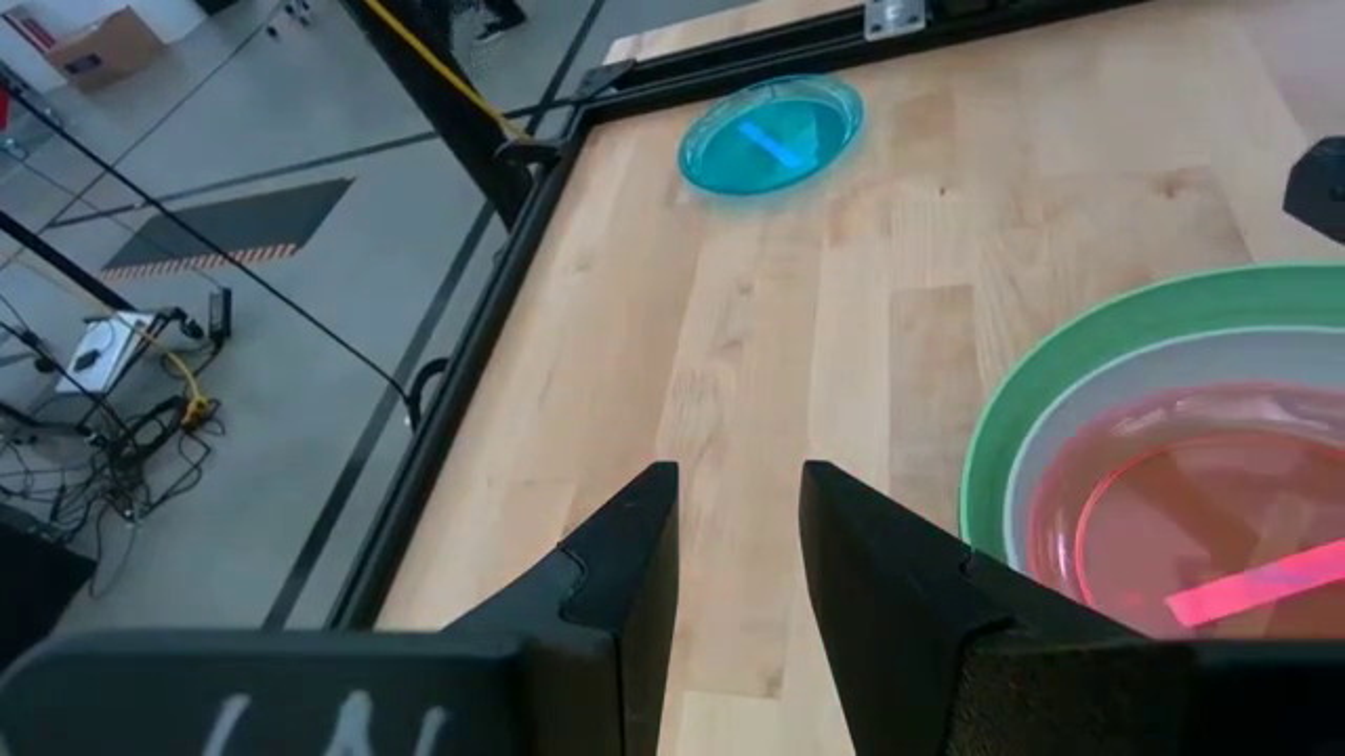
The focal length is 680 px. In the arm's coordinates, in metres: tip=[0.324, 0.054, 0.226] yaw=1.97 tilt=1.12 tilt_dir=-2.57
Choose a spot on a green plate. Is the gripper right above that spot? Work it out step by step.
Green plate: at (1264, 295)
Going straight down, the gripper lands: below the image
Error right in the image ≈ 0.209 m
Error up in the image ≈ 0.181 m
Image right, in the arm's axes = (cos(yaw), sin(yaw)) = (cos(1.97), sin(1.97)) = (-0.389, 0.921)
Image up, in the arm's axes = (-sin(yaw), cos(yaw)) = (-0.921, -0.389)
Move = error right × image right + error up × image up = 0.209 × (-0.389, 0.921) + 0.181 × (-0.921, -0.389) = (-0.248, 0.122) m
Goal = tip + move = (0.324, 0.054) + (-0.248, 0.122) = (0.076, 0.176) m
Length of the move = √((-0.248)² + 0.122²) = 0.276 m
Lined up (within 0.02 m)? 0.276 ≥ 0.02, so no
